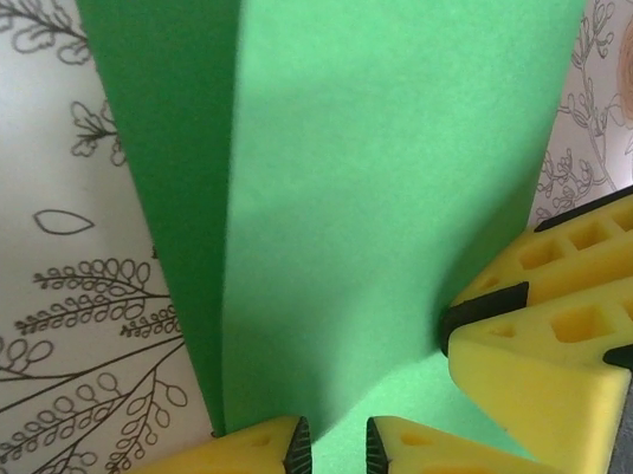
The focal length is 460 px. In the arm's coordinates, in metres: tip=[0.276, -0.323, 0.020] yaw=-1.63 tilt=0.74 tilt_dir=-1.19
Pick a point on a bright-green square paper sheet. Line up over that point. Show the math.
Bright-green square paper sheet: at (398, 104)
Going straight down, the gripper lands at: (322, 426)
Gap right in the picture ≈ 0.011 m
Gap up in the picture ≈ 0.066 m
Picture right, in the arm's axes = (cos(yaw), sin(yaw)) = (cos(-1.63), sin(-1.63)) = (-0.059, -0.998)
Picture up, in the arm's axes = (-sin(yaw), cos(yaw)) = (0.998, -0.059)
Move = gap right · picture right + gap up · picture up = 0.011 · (-0.059, -0.998) + 0.066 · (0.998, -0.059) = (0.065, -0.015) m
Target = tip + move = (0.276, -0.323) + (0.065, -0.015) = (0.341, -0.338) m
Length of the move = √(0.065² + (-0.015)²) = 0.067 m
Lined up already (within 0.02 m)? 0.067 ≥ 0.02, so no
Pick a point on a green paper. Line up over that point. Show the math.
Green paper: at (161, 37)
Going straight down, the gripper lands at: (322, 426)
Gap right in the picture ≈ -0.030 m
Gap up in the picture ≈ 0.071 m
Picture right, in the arm's axes = (cos(yaw), sin(yaw)) = (cos(-1.63), sin(-1.63)) = (-0.059, -0.998)
Picture up, in the arm's axes = (-sin(yaw), cos(yaw)) = (0.998, -0.059)
Move = gap right · picture right + gap up · picture up = -0.030 · (-0.059, -0.998) + 0.071 · (0.998, -0.059) = (0.073, 0.026) m
Target = tip + move = (0.276, -0.323) + (0.073, 0.026) = (0.349, -0.297) m
Length of the move = √(0.073² + 0.026²) = 0.077 m
Lined up already (within 0.02 m)? 0.077 ≥ 0.02, so no
